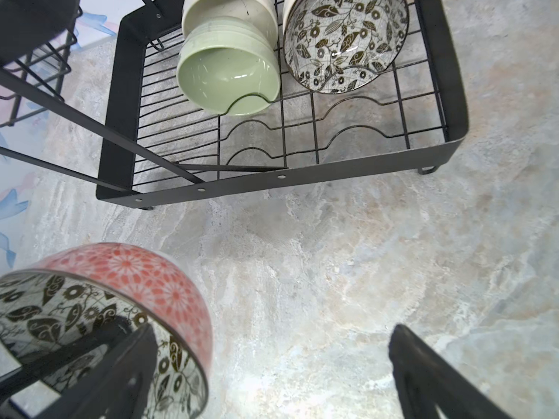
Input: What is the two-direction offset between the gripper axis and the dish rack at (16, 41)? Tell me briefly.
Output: Shift 0.113 metres left and 0.097 metres up.
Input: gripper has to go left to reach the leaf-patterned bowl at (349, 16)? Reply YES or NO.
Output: NO
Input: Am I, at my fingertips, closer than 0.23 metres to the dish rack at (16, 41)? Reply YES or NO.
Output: YES
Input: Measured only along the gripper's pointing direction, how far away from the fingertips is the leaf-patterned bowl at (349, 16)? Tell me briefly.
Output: The leaf-patterned bowl at (349, 16): 0.259 metres.
